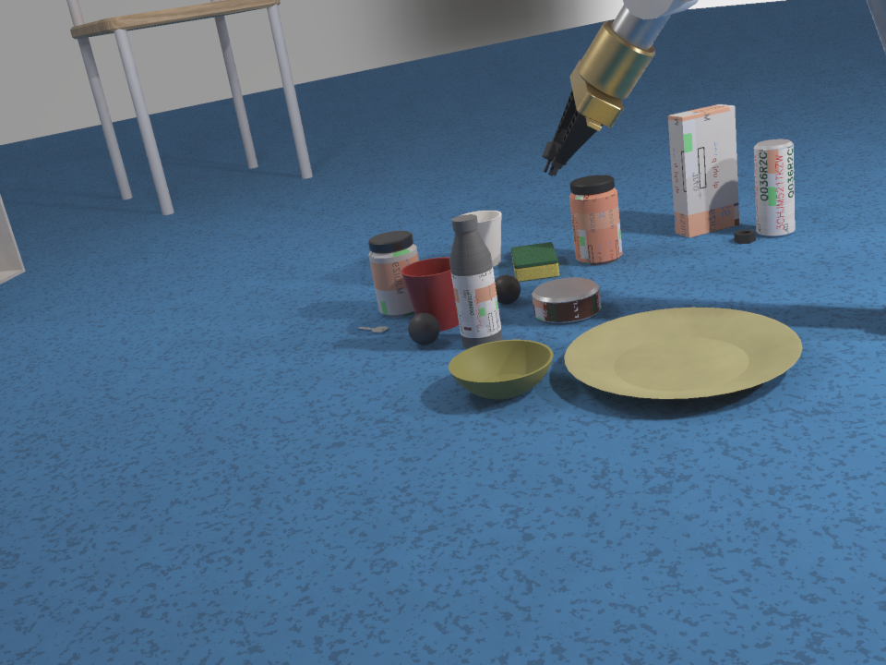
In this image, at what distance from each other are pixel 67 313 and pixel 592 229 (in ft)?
2.877

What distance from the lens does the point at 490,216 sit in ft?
4.682

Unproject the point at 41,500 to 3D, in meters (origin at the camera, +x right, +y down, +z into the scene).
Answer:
(-0.397, 0.166, 0.903)

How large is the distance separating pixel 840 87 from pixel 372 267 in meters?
1.777

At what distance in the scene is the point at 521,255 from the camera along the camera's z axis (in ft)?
4.416

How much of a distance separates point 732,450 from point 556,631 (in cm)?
27.1

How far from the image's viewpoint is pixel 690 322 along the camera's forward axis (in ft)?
3.420

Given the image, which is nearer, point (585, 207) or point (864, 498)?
point (864, 498)

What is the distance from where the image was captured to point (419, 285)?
1.147m

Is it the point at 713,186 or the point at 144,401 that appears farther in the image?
the point at 713,186

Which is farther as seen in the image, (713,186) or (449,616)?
(713,186)

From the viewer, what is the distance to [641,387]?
3.031 feet

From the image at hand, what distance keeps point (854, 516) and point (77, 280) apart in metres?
1.476

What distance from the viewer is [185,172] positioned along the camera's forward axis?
2.842m

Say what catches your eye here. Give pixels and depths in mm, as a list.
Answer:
- jar [389, 269]: 1221 mm
- can [566, 301]: 1116 mm

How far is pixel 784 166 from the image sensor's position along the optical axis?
1.284m

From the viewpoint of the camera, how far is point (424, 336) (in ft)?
3.667

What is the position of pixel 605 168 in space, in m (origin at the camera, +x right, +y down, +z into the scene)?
(0.347, -0.349, 1.946)
